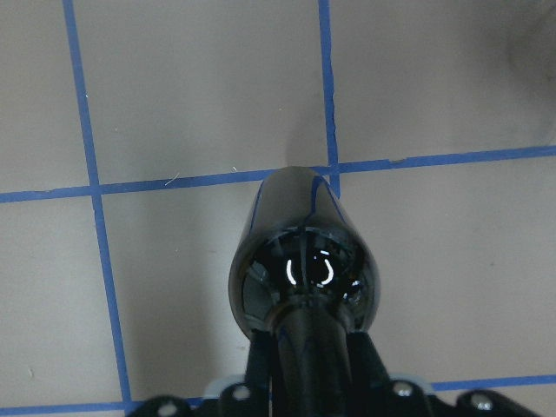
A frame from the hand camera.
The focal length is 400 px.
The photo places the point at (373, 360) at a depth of 13.4 cm.
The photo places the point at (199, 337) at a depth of 42.8 cm.
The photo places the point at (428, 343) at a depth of 42.1 cm.
